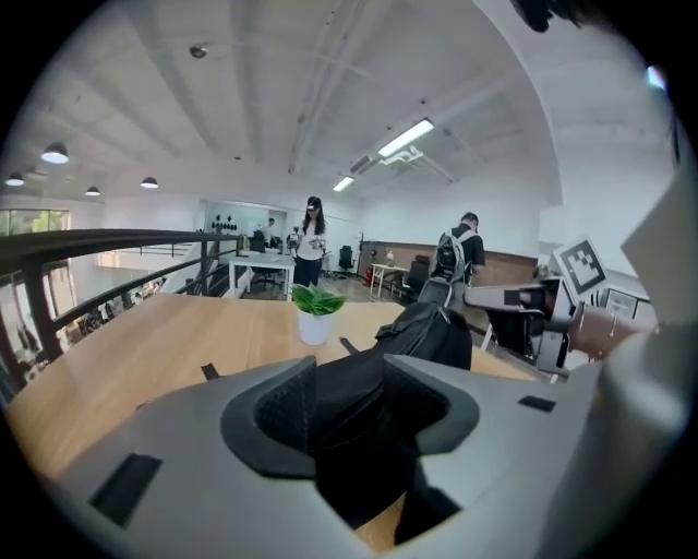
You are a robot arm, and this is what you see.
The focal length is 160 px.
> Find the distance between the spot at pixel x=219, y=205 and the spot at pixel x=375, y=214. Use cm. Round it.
544 cm
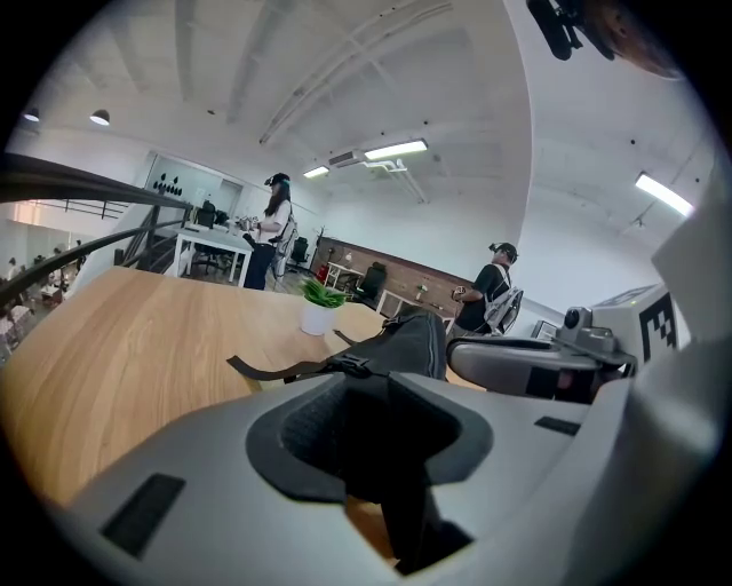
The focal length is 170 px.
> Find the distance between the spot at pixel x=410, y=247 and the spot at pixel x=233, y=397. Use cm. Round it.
371 cm
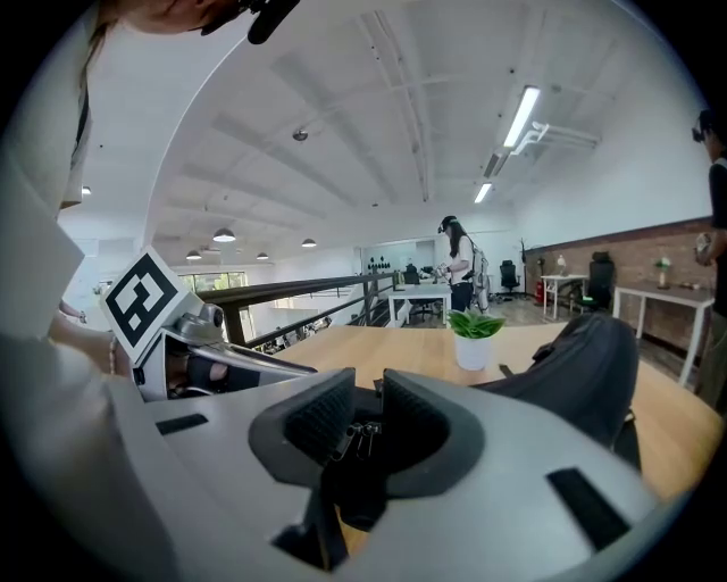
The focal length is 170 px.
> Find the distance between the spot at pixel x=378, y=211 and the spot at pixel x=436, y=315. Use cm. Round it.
437 cm
